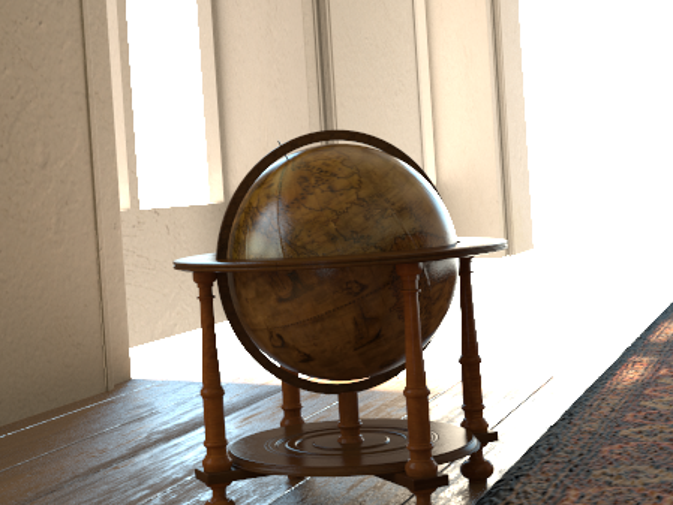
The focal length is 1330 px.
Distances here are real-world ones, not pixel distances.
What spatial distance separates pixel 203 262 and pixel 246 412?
278cm

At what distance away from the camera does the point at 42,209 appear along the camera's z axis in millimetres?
7902

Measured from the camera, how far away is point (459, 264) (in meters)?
5.37

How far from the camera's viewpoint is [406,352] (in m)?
4.64

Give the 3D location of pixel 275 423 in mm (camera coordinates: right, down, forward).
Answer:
(-326, 898, 7013)

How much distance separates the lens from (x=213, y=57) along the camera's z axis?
41.9ft

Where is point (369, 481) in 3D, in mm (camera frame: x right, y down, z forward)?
(133, 944, 5523)

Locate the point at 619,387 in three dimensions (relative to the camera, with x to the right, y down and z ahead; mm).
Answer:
(1541, 735, 7404)

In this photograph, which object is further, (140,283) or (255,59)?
(255,59)

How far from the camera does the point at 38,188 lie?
7860mm

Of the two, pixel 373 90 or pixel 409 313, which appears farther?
pixel 373 90

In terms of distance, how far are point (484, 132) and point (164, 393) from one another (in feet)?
40.9

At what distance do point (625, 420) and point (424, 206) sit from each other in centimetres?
211

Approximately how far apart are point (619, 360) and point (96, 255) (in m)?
3.37

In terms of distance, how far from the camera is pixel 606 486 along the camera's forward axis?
513 cm

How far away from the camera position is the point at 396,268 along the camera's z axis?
4636 millimetres

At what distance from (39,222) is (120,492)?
2.73 meters

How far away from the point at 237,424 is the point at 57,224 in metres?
1.90

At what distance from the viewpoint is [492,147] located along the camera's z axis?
20.0 meters

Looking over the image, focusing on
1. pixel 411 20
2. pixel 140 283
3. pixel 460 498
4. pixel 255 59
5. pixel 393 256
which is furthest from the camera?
pixel 411 20

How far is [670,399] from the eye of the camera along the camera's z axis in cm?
695

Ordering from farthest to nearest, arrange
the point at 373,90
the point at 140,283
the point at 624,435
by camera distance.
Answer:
the point at 373,90
the point at 140,283
the point at 624,435

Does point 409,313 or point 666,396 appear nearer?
point 409,313
